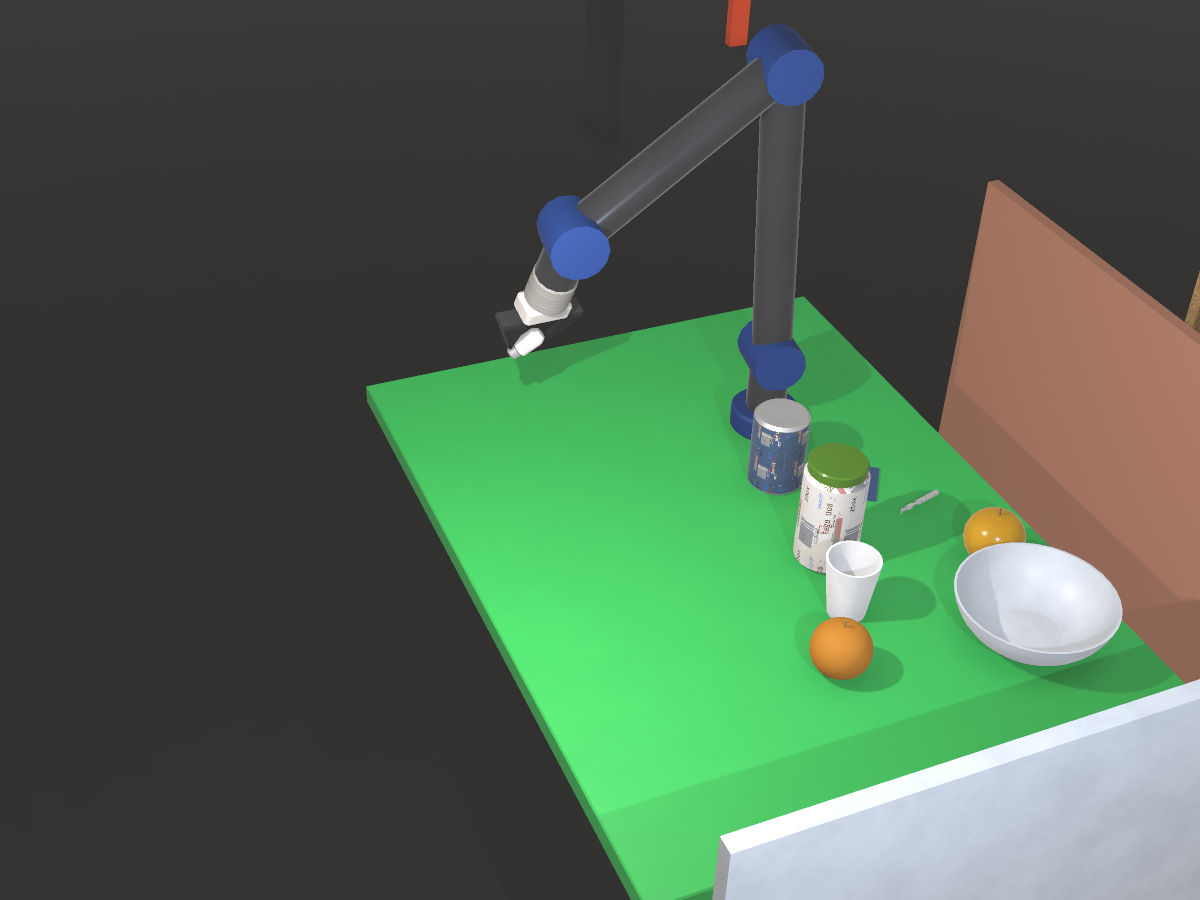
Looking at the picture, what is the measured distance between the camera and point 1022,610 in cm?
194.1

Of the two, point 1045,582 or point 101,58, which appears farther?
point 101,58

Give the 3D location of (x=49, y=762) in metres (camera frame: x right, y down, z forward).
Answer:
(-0.924, 0.524, 2.678)

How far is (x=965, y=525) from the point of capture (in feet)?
6.594

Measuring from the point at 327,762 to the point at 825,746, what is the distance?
3.917 ft

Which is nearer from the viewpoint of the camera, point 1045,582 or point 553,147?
point 1045,582

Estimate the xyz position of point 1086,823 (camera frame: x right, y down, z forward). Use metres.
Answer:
(0.460, 0.354, 1.510)

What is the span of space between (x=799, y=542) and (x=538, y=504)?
1.133 ft

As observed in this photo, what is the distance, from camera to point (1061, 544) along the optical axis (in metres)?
2.580

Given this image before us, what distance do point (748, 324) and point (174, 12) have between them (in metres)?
3.718

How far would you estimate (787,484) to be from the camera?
2.100m

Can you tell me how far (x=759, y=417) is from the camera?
2064mm

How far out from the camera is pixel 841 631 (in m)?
1.810

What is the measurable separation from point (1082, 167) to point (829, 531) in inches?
118.13

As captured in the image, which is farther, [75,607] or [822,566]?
[75,607]

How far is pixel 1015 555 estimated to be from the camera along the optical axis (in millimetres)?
1956

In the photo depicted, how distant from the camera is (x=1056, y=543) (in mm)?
2592

